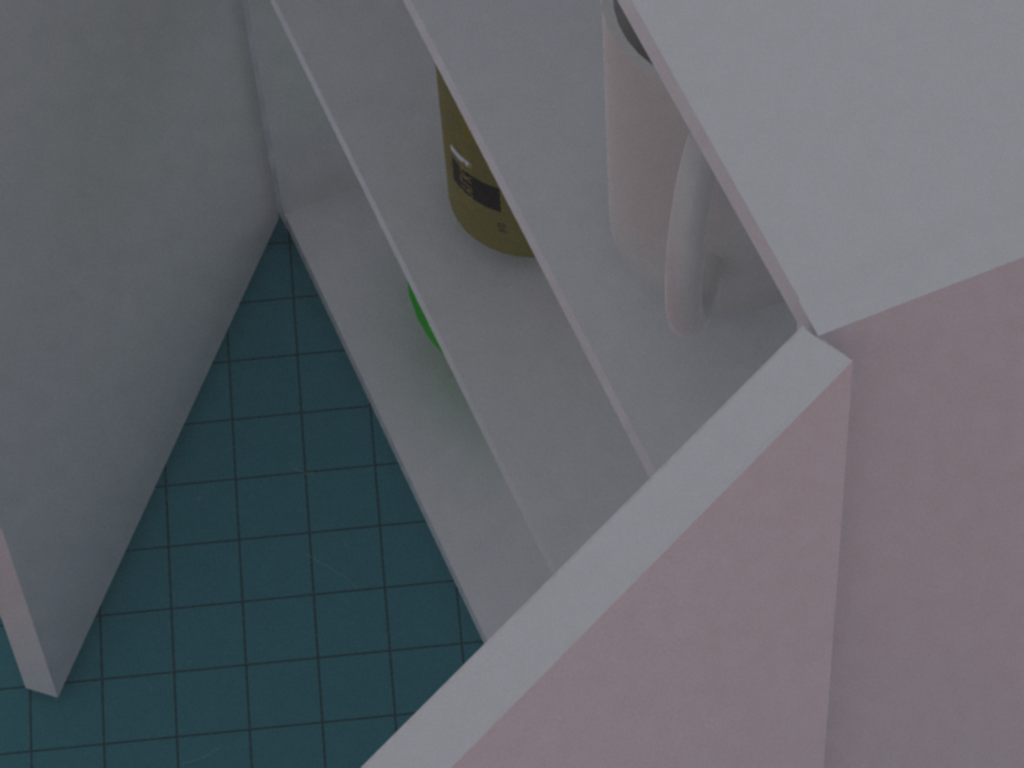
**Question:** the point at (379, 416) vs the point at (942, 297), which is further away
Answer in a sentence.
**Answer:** The point at (379, 416) is more distant.

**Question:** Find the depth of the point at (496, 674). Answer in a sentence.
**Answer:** I'd estimate 2.4 ft.

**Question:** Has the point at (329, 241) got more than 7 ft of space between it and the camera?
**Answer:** nope

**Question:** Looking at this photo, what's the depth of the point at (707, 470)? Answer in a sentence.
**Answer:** I'd say 2.5 ft.

